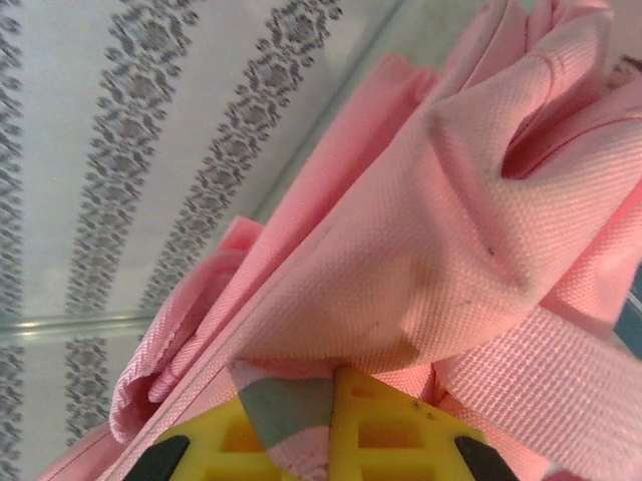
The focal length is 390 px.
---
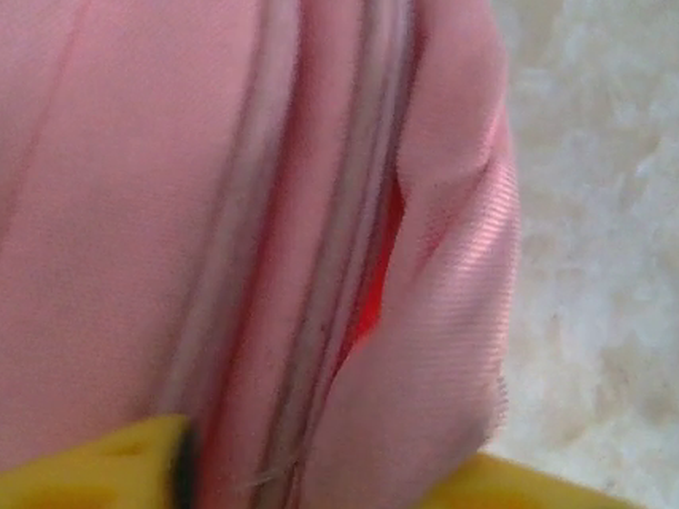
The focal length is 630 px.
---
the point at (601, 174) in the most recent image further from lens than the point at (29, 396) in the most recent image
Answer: Yes
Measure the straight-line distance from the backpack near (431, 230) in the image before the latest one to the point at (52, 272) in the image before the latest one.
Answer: 29.1 in
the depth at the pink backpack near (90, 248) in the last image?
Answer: 4.4 in
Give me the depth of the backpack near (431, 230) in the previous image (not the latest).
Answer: 3.4 in
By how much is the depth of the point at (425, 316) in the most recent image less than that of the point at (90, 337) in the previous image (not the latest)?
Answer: 27.8 in
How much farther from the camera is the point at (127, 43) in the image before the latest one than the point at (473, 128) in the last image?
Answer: 11.8 in
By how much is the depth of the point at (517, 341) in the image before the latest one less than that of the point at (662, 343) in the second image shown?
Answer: 10.8 in
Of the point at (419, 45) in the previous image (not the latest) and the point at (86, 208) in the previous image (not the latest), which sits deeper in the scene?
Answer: The point at (86, 208) in the previous image (not the latest)
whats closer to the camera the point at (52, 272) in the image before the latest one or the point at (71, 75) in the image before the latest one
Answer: The point at (71, 75) in the image before the latest one
